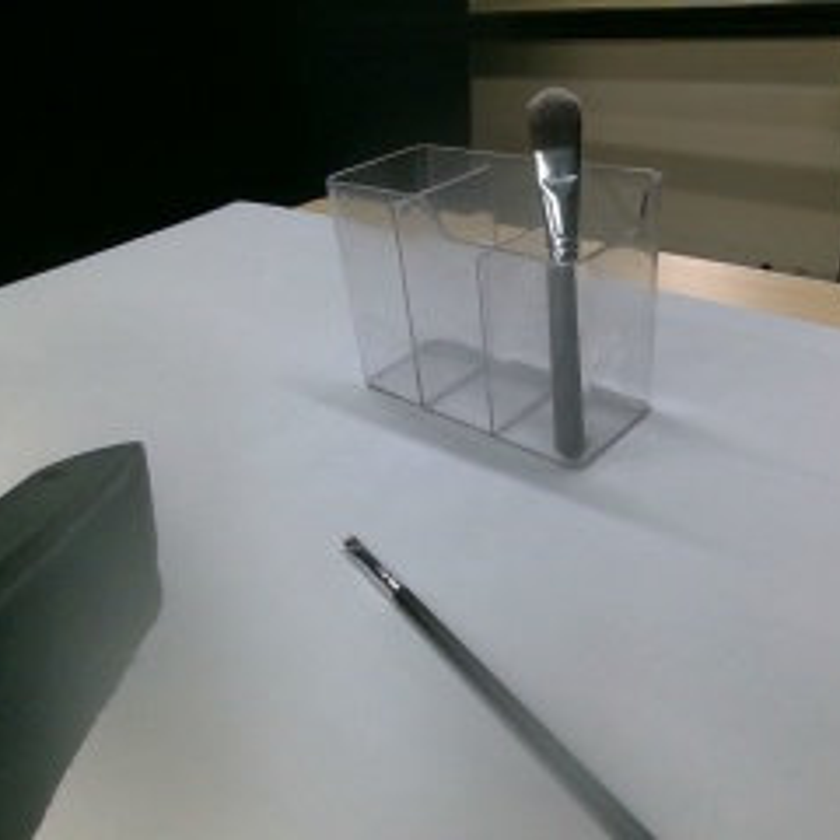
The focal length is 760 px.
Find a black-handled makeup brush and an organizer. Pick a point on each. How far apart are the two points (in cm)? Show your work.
Black-handled makeup brush: at (551, 106), depth ≈ 29.1 cm
Organizer: at (449, 369), depth ≈ 31.6 cm
Offset across the image ≈ 10.7 cm
Depth offset = 31.6 - 29.1 = 2.5 cm
Distance = √(offset across the image² + depth offset²) = √(10.7² + 2.5²) = 11.0 cm
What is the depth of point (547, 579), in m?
0.247
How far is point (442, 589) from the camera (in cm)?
24.8
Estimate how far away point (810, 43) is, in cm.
125.0
